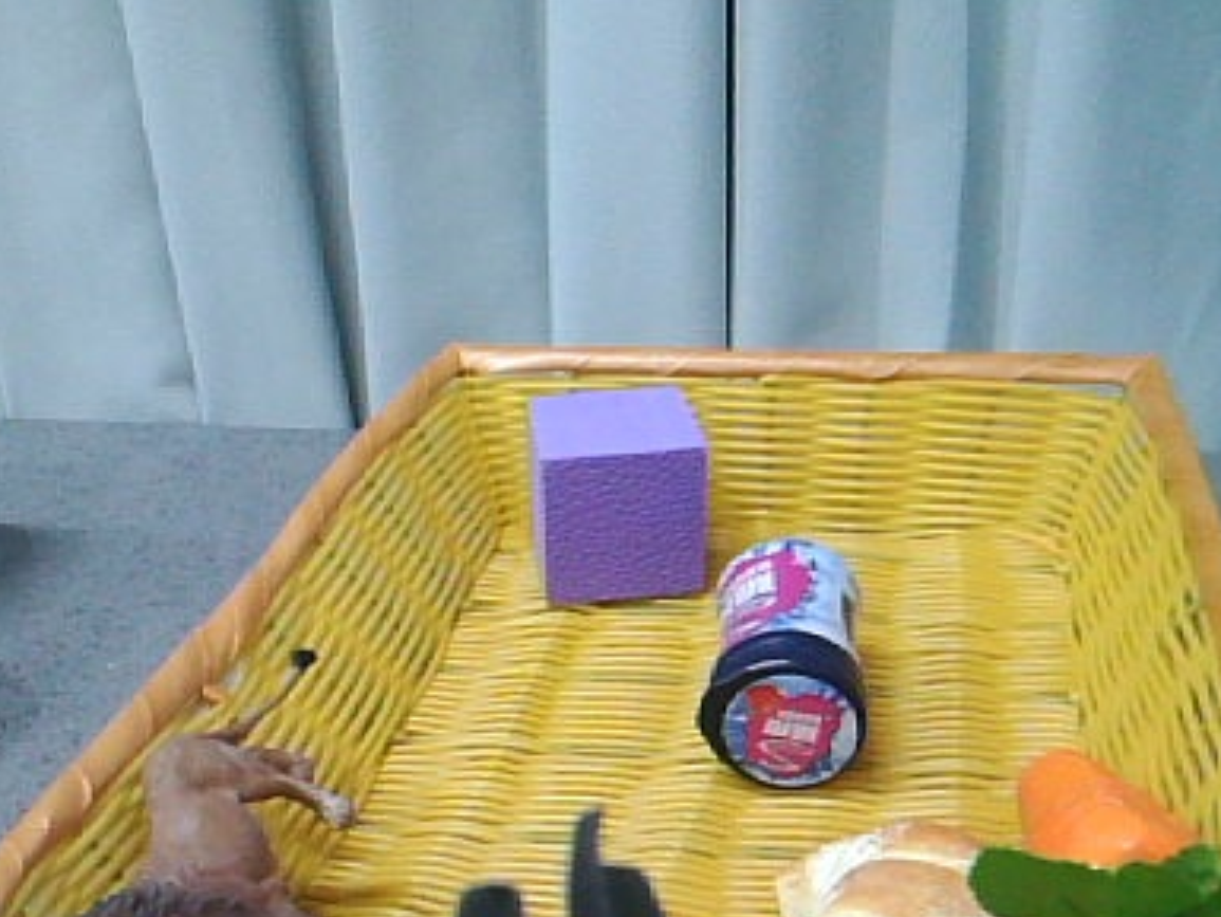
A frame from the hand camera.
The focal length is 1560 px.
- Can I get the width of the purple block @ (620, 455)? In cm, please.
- 6.1 cm
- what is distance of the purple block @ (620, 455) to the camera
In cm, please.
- 54.6 cm
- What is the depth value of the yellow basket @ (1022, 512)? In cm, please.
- 60.6 cm
